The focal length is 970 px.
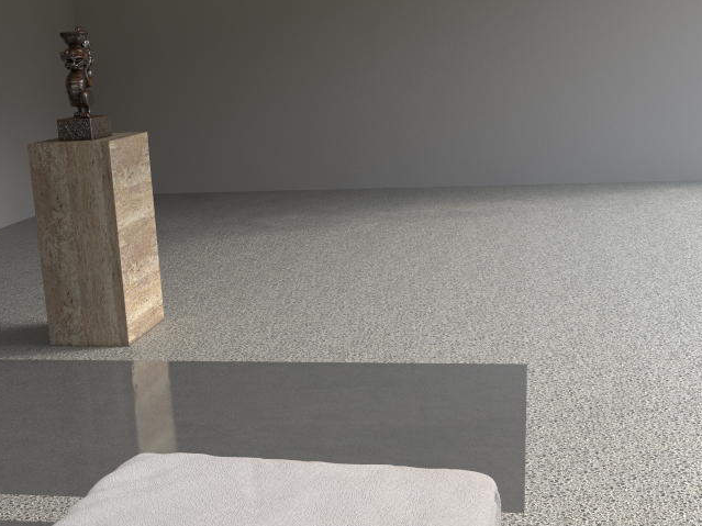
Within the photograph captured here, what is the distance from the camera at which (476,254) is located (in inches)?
175

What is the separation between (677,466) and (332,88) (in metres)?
4.71

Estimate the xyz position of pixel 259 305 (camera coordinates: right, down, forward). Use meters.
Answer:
(-0.35, 0.16, 3.75)

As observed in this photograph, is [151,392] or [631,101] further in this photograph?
[631,101]

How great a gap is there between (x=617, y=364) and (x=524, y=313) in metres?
0.61

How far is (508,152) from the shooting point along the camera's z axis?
6410mm

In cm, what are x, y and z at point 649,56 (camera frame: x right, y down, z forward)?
(189, -131, 611)

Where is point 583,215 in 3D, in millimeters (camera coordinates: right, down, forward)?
(1253, -255, 5233)

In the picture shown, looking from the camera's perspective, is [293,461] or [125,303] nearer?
[293,461]

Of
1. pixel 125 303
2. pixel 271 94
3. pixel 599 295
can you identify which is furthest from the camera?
pixel 271 94

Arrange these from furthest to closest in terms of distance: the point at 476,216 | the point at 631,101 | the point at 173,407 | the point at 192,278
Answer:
the point at 631,101, the point at 476,216, the point at 192,278, the point at 173,407

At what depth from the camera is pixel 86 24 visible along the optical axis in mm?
6735

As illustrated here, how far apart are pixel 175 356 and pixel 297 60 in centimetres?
374

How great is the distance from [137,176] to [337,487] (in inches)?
110

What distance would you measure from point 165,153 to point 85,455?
15.2 feet

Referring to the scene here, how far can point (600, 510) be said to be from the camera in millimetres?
2016

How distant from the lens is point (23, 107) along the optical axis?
6.07 metres

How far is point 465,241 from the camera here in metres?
4.74

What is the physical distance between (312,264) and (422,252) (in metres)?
0.53

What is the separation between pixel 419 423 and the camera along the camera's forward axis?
8.27 feet

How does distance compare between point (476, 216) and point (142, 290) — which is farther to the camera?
point (476, 216)

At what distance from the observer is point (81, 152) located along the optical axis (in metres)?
3.19

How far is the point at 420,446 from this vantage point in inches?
93.6
